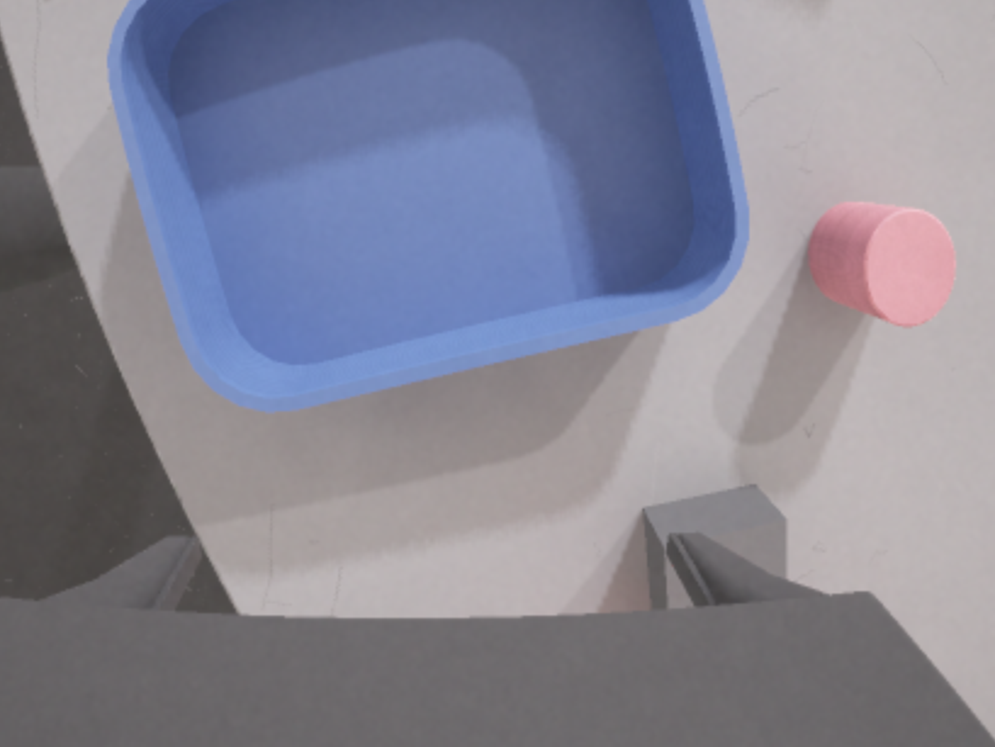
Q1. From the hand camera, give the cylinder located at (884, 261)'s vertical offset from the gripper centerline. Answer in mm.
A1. 52 mm up.

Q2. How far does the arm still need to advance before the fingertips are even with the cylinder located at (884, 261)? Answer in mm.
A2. About 27 mm.

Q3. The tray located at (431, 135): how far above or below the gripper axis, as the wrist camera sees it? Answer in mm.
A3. 74 mm up.

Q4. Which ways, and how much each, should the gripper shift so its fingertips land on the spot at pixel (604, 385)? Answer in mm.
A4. 43 mm to the right, 13 mm up, 57 mm forward.

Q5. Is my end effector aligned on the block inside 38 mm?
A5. Nope.

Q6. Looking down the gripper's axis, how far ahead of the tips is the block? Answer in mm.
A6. About 38 mm.

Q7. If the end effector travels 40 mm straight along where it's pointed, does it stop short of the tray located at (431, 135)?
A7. Yep.

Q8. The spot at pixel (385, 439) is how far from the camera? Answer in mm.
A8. About 187 mm.

